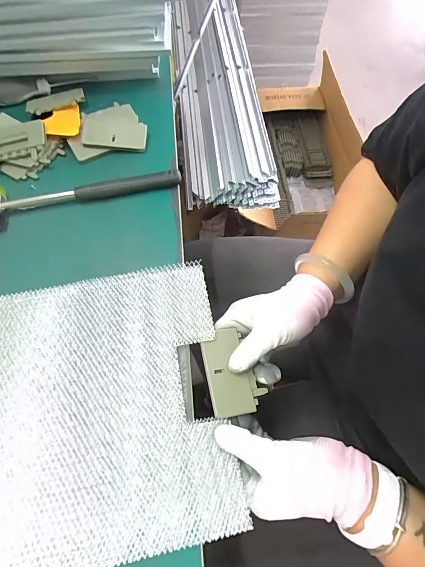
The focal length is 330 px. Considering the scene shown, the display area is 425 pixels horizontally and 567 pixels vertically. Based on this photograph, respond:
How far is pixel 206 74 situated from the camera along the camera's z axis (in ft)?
2.53

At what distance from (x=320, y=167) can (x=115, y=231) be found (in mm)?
853

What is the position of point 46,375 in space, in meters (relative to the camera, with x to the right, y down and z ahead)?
(-0.159, 0.088, 0.317)

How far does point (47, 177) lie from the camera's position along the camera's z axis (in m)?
0.44

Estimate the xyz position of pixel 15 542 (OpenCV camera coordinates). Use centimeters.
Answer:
(-15.2, 20.1, 25.7)

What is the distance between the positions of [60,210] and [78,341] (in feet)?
0.60

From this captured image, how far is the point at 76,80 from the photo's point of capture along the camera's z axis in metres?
0.51

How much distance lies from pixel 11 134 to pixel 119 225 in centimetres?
18.3

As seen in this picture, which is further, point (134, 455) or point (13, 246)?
point (13, 246)

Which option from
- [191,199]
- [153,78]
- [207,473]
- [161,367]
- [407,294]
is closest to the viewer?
[407,294]

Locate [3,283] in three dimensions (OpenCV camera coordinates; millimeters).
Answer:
(-264, 0, 419)

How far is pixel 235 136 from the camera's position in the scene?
0.90m

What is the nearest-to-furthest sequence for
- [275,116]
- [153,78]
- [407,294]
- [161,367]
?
[407,294] < [161,367] < [153,78] < [275,116]

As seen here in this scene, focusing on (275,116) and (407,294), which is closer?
(407,294)

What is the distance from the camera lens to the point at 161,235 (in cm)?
46.7

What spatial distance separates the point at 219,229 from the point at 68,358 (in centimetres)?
96.4

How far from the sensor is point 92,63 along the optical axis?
0.46 metres

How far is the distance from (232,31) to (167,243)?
2.554ft

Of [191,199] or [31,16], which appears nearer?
[31,16]

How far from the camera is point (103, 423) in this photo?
0.30 metres

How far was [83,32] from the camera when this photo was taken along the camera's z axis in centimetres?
42.5

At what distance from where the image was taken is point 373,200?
37.9cm

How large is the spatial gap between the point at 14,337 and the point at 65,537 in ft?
0.60
